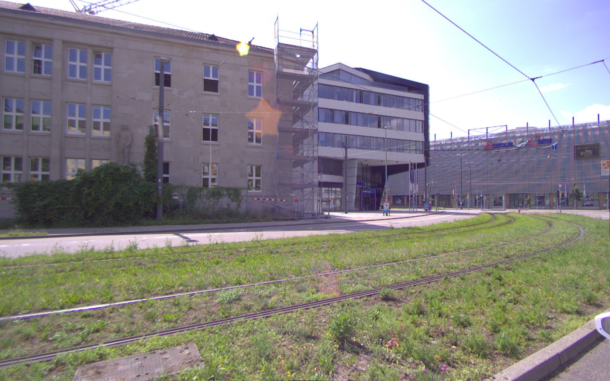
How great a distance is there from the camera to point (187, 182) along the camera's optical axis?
2223cm

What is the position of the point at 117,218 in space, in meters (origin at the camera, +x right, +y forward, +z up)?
(-9.83, 16.21, -1.29)

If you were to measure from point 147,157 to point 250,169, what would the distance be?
1192 centimetres

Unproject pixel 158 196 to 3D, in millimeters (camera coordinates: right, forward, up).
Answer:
(-8148, 17138, -184)

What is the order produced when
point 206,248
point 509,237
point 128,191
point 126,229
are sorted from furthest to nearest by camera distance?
point 128,191 → point 126,229 → point 509,237 → point 206,248

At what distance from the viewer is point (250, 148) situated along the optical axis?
77.8 ft

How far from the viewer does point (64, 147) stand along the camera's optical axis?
795 inches

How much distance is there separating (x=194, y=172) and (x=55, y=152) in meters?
8.38

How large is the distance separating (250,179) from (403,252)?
2277 cm

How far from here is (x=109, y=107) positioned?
20.9 m

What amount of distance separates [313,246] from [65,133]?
19.7 m

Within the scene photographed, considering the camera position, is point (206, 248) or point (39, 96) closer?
point (206, 248)

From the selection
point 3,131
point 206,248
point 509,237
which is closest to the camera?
point 206,248

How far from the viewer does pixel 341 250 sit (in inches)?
341

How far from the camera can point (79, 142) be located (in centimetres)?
2048

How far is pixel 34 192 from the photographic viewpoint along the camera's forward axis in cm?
1500

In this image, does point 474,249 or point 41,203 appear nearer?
point 474,249

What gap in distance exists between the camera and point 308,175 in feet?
76.9

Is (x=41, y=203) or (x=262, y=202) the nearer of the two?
(x=41, y=203)

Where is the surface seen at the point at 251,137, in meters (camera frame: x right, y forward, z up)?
(-5.34, 29.71, 5.09)

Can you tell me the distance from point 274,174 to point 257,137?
8.13m

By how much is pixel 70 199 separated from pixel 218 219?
23.7ft

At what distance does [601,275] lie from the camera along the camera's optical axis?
549 centimetres
